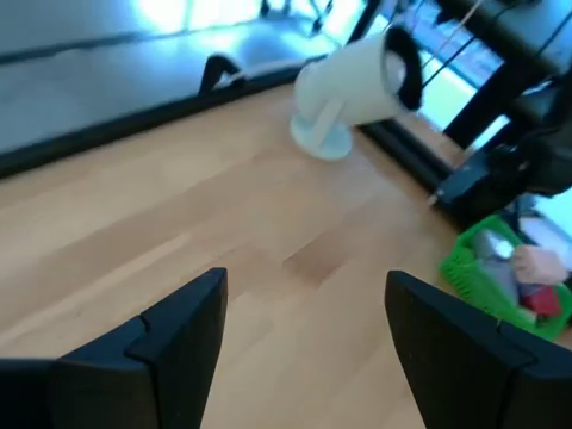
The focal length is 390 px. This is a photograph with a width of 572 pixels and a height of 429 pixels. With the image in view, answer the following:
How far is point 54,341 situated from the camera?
31.6 centimetres

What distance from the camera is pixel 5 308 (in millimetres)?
316

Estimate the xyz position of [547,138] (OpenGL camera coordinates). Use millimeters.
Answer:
(324, 94, -490)

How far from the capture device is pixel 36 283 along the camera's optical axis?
33.6 centimetres

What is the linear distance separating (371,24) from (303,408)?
2.260 meters

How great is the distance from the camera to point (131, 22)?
81.20 inches

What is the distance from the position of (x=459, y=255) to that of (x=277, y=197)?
0.801ft

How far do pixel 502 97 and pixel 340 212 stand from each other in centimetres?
59.1

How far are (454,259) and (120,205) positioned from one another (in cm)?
41.4

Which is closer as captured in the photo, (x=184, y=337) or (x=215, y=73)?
(x=184, y=337)

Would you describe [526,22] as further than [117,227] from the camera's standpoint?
Yes

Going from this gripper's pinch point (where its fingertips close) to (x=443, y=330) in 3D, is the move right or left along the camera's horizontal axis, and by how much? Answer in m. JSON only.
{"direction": "right", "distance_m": 0.026}

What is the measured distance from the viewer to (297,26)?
272.5 cm

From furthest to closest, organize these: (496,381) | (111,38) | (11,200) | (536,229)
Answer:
(111,38), (536,229), (11,200), (496,381)

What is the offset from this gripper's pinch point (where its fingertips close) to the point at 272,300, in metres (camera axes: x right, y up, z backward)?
(-0.021, -0.073, -0.306)

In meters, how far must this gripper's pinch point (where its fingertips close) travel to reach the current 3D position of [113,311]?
0.298

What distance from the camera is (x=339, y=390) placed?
0.385 metres

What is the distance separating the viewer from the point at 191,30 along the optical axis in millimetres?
2226

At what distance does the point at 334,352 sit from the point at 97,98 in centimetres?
164.7

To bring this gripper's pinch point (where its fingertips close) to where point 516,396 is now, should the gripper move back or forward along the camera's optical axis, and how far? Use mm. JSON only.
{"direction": "back", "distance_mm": 52}

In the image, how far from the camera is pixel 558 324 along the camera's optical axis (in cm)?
47.7

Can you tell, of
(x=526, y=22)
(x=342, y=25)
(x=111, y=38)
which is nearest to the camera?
(x=526, y=22)

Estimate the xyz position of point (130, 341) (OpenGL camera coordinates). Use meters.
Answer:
(-0.026, -0.021, -0.063)

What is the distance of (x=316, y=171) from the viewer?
0.564 m

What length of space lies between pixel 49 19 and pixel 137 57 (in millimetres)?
452

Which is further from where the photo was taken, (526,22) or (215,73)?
(526,22)

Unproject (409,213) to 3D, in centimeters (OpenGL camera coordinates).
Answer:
(18.4, 0.1, -58.5)
